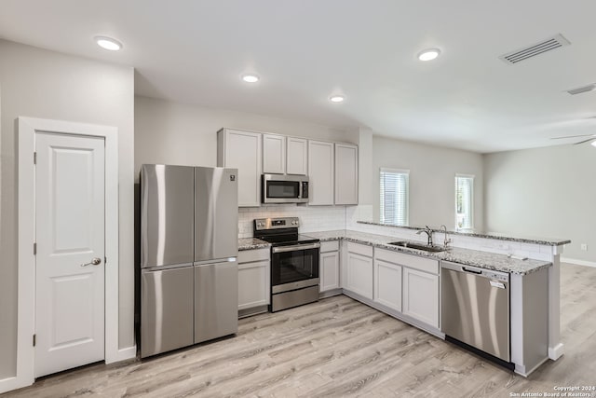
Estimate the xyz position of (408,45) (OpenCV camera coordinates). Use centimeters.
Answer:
(86, -119, 221)

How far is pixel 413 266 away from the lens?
3.17 metres

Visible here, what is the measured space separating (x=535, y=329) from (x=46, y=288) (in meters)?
4.13

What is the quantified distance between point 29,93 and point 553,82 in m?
4.76

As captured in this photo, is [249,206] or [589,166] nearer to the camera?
[249,206]

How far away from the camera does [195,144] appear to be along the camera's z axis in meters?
3.75

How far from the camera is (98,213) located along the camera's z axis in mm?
2508

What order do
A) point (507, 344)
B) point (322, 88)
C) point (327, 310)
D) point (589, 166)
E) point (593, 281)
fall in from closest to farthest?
1. point (507, 344)
2. point (322, 88)
3. point (327, 310)
4. point (593, 281)
5. point (589, 166)

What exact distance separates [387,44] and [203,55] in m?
1.52

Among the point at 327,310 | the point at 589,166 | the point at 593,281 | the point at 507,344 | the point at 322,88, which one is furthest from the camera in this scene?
the point at 589,166

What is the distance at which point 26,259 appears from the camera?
2250mm

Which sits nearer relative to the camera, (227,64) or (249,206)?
(227,64)

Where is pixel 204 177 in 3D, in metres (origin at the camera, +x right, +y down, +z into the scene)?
(-0.95, -0.22, 2.90)

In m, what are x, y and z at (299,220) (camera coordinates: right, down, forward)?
(0.02, 0.34, 4.52)

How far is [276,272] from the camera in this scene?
3641 millimetres

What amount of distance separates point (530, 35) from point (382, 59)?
1028 millimetres

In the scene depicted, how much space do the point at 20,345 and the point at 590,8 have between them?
4617 mm

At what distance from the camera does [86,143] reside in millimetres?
2447

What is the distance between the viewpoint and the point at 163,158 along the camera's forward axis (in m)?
3.55

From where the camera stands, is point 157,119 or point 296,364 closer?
point 296,364

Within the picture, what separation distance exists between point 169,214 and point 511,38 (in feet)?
10.4

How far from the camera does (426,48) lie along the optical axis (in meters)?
2.25

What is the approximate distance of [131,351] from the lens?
2.64 meters
